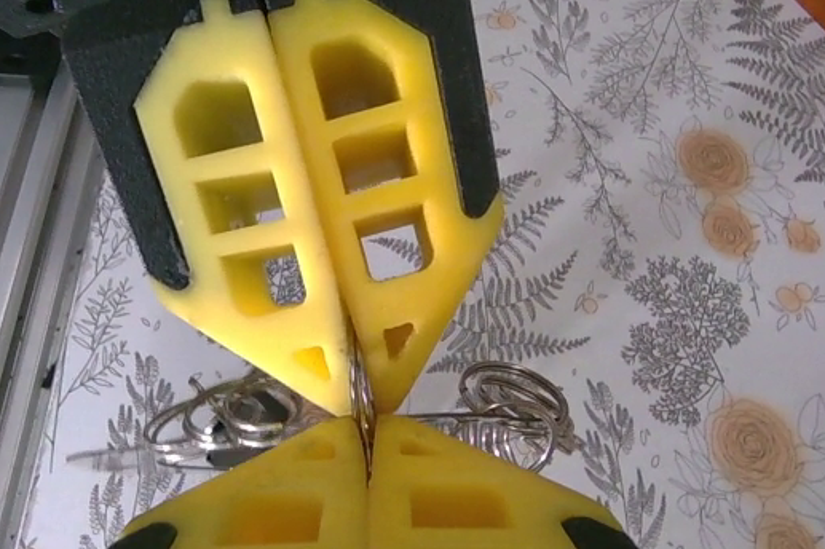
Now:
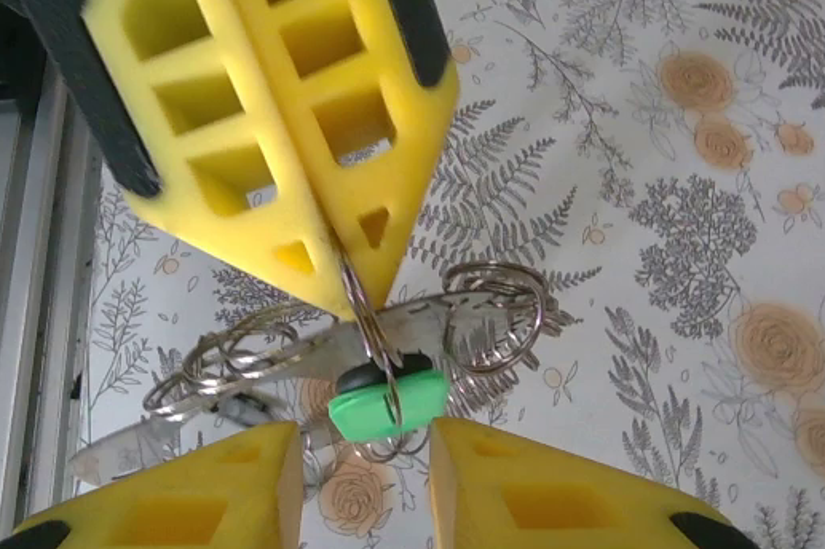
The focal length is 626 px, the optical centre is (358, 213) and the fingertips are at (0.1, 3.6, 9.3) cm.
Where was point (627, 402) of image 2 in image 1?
[594, 480]
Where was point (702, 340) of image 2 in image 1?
[678, 428]
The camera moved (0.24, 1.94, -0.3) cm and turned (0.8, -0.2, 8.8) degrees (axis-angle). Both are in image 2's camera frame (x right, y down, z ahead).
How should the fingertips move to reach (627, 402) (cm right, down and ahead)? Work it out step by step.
Same point in image 1: (594, 480)
Lens distortion: small
Corrected for the turn = (594, 480) rotated by (-0.8, 0.2, -8.8) degrees = (637, 451)
Parallax in y = 451 - 402 = 49 px
Pixels from centre = 451 - 213 = 238 px
Depth = (focal length · move down - pixels from centre · move ahead) / parallax = (626 · 1.94 - 238 · (-0.3)) / 49 = (1214.44 - (-71.4)) / 49 = 1285.84 / 49 = 26.2 cm
Right of the camera = (x - centre x) · depth / focal length = (627 - 358) · 26.2 / 626 = 11.3 cm
Down from the camera = (y - centre y) · depth / focal length = (402 - 213) · 26.2 / 626 = 7.9 cm
Offset = (right, down, depth) - fingertips = (11.3, 7.9, 26.2) - (0.1, 3.6, 9.3) = (11.2, 4.3, 16.9) cm
Would the fingertips close on that exact spot? no
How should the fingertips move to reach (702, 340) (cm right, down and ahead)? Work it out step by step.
Same point in image 1: (678, 428)
Lens distortion: small
Corrected for the turn = (678, 428) rotated by (-0.8, 0.2, -8.8) degrees = (712, 386)
Parallax in y = 386 - 340 = 46 px
Pixels from centre = 386 - 213 = 173 px
Depth = (focal length · move down - pixels from centre · move ahead) / parallax = (626 · 1.94 - 173 · (-0.3)) / 46 = (1214.44 - (-51.9)) / 46 = 1266.34 / 46 = 27.5 cm
Right of the camera = (x - centre x) · depth / focal length = (702 - 358) · 27.5 / 626 = 15.1 cm
Down from the camera = (y - centre y) · depth / focal length = (340 - 213) · 27.5 / 626 = 5.6 cm
Offset = (right, down, depth) - fingertips = (15.1, 5.6, 27.5) - (0.1, 3.6, 9.3) = (15.0, 2.0, 18.2) cm
Would the fingertips close on that exact spot? no
